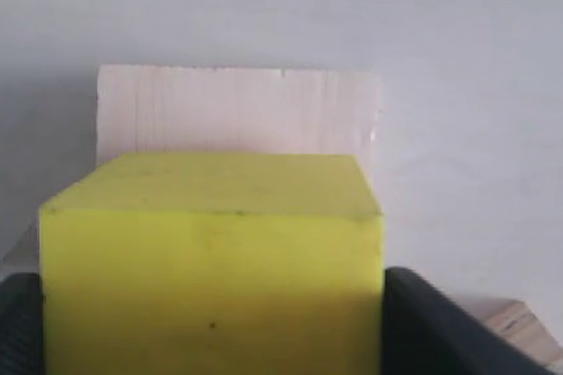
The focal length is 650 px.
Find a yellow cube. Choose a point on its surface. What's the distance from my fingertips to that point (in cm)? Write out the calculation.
Where the fingertips would meet: at (210, 321), depth ≈ 12.0 cm
Yellow cube: at (213, 279), depth ≈ 10.2 cm
Ahead = object depth − fingertip depth = 10.2 − 12.0 = -1.8 cm
Right of the fingertips ≈ 0.0 cm
Down from the fingertips ≈ -1.2 cm
Distance = √(ahead² + right² + down²) = √((-1.8)² + 0.0² + (-1.2)²) = 2.2 cm
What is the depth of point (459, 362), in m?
0.080
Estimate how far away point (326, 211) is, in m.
0.103
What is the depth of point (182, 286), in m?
0.103
